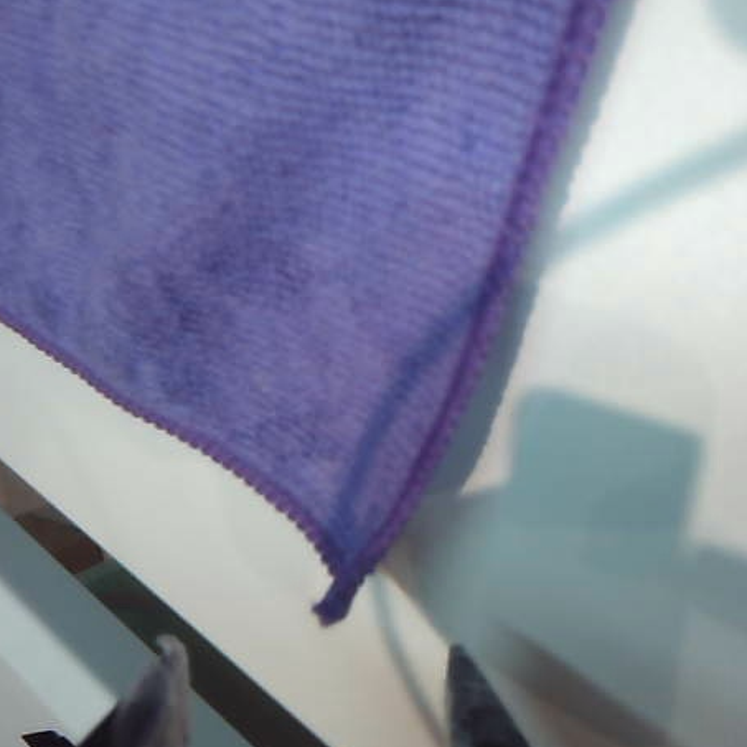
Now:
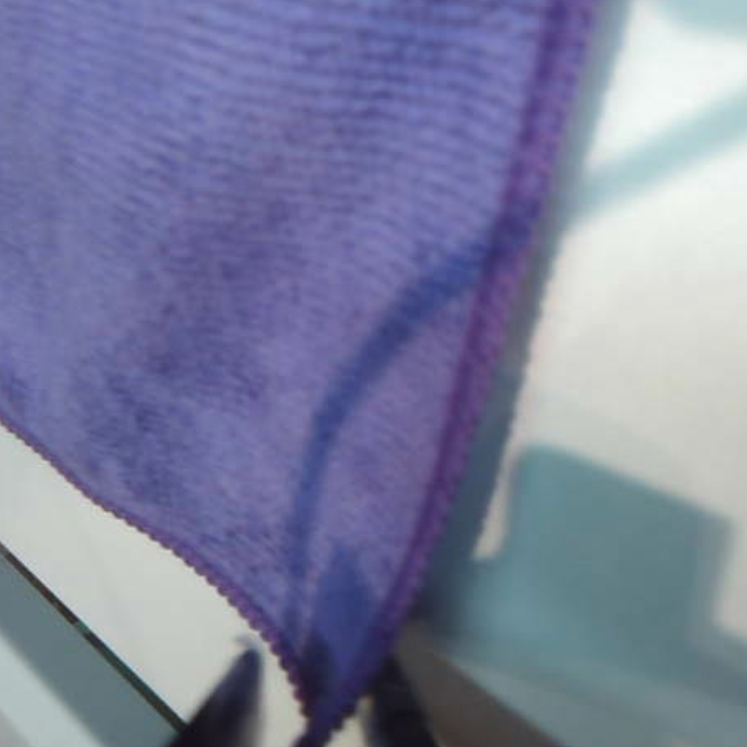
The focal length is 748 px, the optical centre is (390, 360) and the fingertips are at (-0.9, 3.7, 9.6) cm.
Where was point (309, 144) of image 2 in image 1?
[375, 47]
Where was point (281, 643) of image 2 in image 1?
[308, 519]
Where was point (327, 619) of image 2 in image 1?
[355, 490]
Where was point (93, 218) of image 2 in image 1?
[160, 123]
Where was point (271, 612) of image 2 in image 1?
[298, 494]
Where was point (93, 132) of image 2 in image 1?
[167, 45]
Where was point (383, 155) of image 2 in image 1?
[440, 58]
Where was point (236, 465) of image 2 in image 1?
[272, 360]
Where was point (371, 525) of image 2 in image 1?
[402, 398]
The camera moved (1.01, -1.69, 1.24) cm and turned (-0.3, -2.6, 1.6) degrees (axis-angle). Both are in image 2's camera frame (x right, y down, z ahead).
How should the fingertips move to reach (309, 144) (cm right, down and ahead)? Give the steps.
In image 1: (375, 47)
Lens distortion: small
Corrected for the turn = (375, 47) rotated by (0.3, 2.6, -1.6) degrees = (400, 43)
Disparity in y = 43 - 144 = -101 px
Pixels from centre = 43 - 360 = -317 px
Depth = (focal length × move down - pixels from centre × move ahead) / disparity = (748 × (-1.69) - (-317) × 1.24) / (-101) = (-1264.12 - (-393.08)) / (-101) = -871.04 / (-101) = 8.6 cm
Right of the camera = (x - centre x) × depth / focal length = (309 - 390) × 8.6 / 748 = -0.9 cm
Down from the camera = (y - centre y) × depth / focal length = (144 - 360) × 8.6 / 748 = -2.5 cm
From the fingertips = (right, down, depth) - fingertips = (-0.9, -2.5, 8.6) - (-0.9, 3.7, 9.6) = (0.0, -6.2, -1.0) cm
Would the fingertips close on that exact spot? no
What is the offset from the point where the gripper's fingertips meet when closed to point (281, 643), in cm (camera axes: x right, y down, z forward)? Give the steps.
In image 1: (308, 519)
Lens distortion: small
Corrected for the turn = (308, 519) rotated by (0.3, 2.6, -1.6) degrees = (347, 516)
Disparity in y = 516 - 643 = -127 px
Pixels from centre = 516 - 360 = 156 px
Depth = (focal length × move down - pixels from centre × move ahead) / disparity = (748 × (-1.69) - 156 × 1.24) / (-127) = (-1264.12 - 193.44) / (-127) = -1457.56 / (-127) = 11.5 cm
Right of the camera = (x - centre x) × depth / focal length = (281 - 390) × 11.5 / 748 = -1.7 cm
Down from the camera = (y - centre y) × depth / focal length = (643 - 360) × 11.5 / 748 = 4.4 cm
From the fingertips = (right, down, depth) - fingertips = (-1.7, 4.4, 11.5) - (-0.9, 3.7, 9.6) = (-0.8, 0.7, 1.9) cm
Would the fingertips close on that exact spot? maybe
